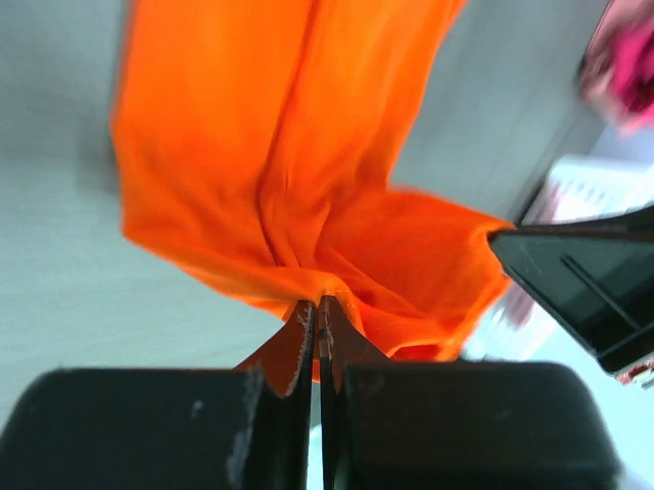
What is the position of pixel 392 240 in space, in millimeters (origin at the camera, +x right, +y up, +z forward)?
(36, 4, 224)

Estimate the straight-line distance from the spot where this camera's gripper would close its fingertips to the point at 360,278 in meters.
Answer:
0.067

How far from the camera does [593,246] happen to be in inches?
7.45

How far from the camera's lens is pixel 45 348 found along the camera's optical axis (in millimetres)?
184

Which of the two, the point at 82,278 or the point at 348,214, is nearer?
the point at 82,278

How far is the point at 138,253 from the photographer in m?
0.191

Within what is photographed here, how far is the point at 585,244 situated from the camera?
0.623 feet

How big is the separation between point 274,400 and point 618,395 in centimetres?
82.9

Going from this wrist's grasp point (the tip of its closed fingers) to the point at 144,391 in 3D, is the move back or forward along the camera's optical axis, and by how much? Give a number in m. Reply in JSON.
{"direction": "back", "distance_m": 0.117}

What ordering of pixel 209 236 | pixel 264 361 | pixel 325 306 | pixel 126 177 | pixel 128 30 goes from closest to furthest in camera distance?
pixel 264 361 < pixel 325 306 < pixel 128 30 < pixel 126 177 < pixel 209 236

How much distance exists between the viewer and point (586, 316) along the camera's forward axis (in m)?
0.204

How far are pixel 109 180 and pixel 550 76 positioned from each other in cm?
41.2

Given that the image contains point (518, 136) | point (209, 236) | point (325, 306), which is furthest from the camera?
point (518, 136)

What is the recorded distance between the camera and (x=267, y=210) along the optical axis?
0.215 metres

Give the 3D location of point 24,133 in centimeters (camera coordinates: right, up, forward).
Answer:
(-10.4, 3.9, 13.6)

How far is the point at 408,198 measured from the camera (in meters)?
0.239

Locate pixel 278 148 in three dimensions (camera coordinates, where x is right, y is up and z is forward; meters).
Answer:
(-0.026, 0.051, 0.208)

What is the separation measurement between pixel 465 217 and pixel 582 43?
332 millimetres

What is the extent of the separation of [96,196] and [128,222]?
1.6 cm

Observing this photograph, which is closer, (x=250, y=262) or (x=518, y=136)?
(x=250, y=262)

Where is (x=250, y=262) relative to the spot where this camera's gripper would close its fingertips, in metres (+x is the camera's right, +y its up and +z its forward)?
(-0.035, 0.010, 0.052)

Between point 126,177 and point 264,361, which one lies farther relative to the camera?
point 126,177

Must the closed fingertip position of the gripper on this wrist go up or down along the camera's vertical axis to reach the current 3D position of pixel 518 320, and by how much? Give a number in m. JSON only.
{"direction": "down", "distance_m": 0.088}

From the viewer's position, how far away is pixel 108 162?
16.0cm

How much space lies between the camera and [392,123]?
257 millimetres

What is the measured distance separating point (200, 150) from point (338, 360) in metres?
0.133

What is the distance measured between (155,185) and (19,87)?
0.183ft
